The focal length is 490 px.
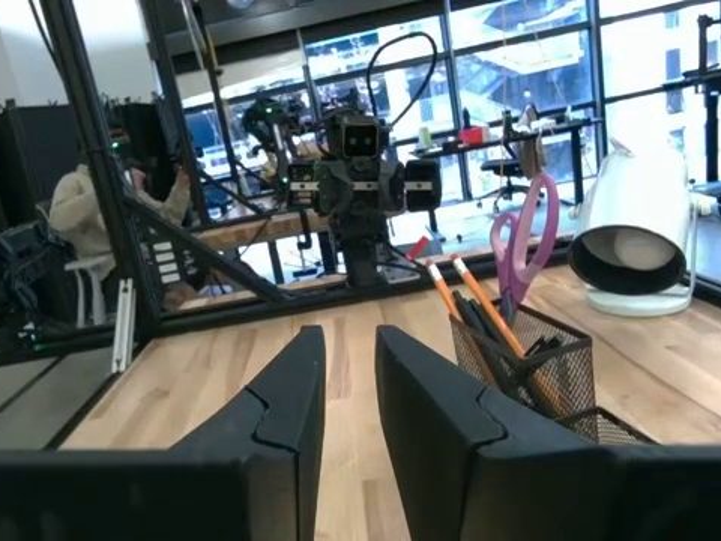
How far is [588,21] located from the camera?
14.998 ft

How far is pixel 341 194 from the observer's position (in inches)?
23.55

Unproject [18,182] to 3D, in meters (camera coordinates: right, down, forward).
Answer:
(-2.566, -0.662, 3.407)

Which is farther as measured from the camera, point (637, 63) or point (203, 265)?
point (637, 63)

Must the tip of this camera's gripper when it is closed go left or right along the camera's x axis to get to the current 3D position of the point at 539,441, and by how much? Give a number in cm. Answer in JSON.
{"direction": "right", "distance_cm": 2.2}

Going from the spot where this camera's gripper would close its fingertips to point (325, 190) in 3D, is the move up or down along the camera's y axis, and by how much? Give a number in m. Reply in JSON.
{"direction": "up", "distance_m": 0.116}

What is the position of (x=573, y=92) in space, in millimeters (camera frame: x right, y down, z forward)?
(1931, -1632, 4666)

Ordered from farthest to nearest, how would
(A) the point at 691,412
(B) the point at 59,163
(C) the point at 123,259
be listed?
(B) the point at 59,163 > (C) the point at 123,259 > (A) the point at 691,412

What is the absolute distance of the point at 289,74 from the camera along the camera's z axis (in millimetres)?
5524

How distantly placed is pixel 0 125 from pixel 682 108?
17.637 ft

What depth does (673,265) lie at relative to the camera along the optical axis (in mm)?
533

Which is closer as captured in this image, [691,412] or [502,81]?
[691,412]

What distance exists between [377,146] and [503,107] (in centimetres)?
463.3

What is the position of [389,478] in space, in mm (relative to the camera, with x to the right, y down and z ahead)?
(21, 159, 378)

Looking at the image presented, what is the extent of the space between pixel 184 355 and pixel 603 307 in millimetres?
545

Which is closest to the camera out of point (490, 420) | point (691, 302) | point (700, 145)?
point (490, 420)

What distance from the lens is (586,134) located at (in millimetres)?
4724

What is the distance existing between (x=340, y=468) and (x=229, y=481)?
390 millimetres

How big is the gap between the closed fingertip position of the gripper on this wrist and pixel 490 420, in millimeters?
47

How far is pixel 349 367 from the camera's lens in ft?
1.855

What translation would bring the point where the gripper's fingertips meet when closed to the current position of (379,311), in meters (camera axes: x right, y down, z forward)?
(0.026, 0.042, 0.612)

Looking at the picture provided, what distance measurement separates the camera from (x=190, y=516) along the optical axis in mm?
35

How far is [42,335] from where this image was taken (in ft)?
2.564

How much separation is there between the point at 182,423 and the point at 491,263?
0.517 metres

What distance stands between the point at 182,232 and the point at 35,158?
340.9 centimetres

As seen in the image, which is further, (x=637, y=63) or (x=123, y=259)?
(x=637, y=63)

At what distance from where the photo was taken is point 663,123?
445.8 centimetres
